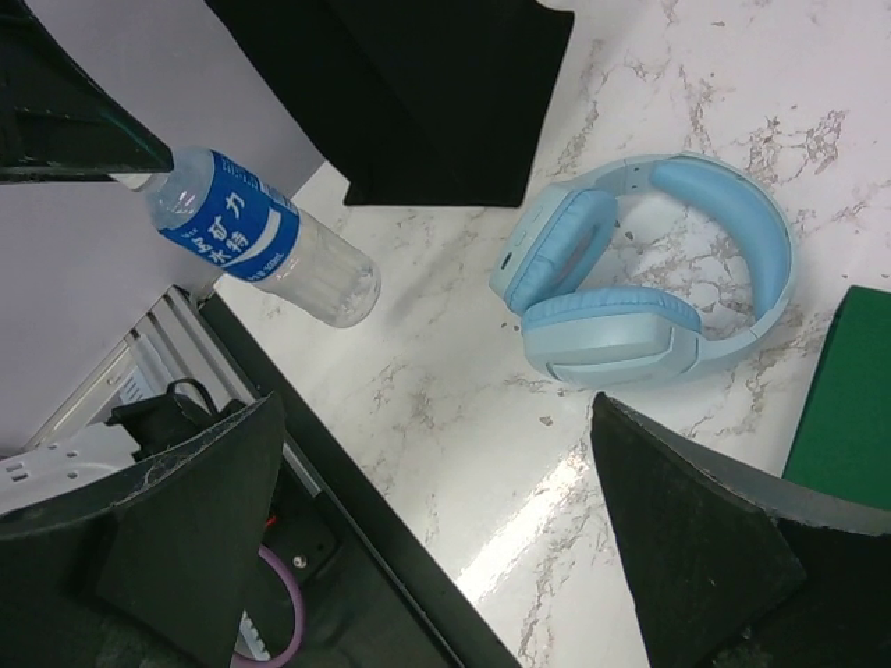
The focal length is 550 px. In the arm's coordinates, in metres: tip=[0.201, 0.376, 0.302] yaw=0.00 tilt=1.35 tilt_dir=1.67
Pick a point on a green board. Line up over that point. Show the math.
Green board: pixel (840, 458)
Spot straight below the gripper: (598, 530)
Offset right in the picture ~ 0.145 m
Offset up in the picture ~ 0.024 m
Picture right, in the arm's axes = (cos(yaw), sin(yaw)) = (cos(0.00), sin(0.00)) = (1.000, 0.000)
Picture up, in the arm's axes = (-sin(yaw), cos(yaw)) = (0.000, 1.000)
Move = offset right * picture right + offset up * picture up = 0.145 * (1.000, 0.000) + 0.024 * (0.000, 1.000) = (0.145, 0.024) m
Goal = tip + move = (0.201, 0.376) + (0.145, 0.024) = (0.346, 0.400) m
Distance to move = sqrt(0.145**2 + 0.024**2) = 0.147 m
Lined up before moving (within 0.02 m)? 0.147 >= 0.02, so no
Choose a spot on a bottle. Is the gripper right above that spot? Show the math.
Bottle: pixel (212, 208)
Spot straight below the gripper: (598, 530)
Offset right in the picture ~ -0.164 m
Offset up in the picture ~ 0.161 m
Picture right, in the arm's axes = (cos(yaw), sin(yaw)) = (cos(0.00), sin(0.00)) = (1.000, 0.000)
Picture up, in the arm's axes = (-sin(yaw), cos(yaw)) = (0.000, 1.000)
Move = offset right * picture right + offset up * picture up = -0.164 * (1.000, 0.000) + 0.161 * (0.000, 1.000) = (-0.164, 0.161) m
Goal = tip + move = (0.201, 0.376) + (-0.164, 0.161) = (0.037, 0.537) m
Distance to move = sqrt((-0.164)**2 + 0.161**2) = 0.230 m
Lined up (within 0.02 m)? 0.230 >= 0.02, so no
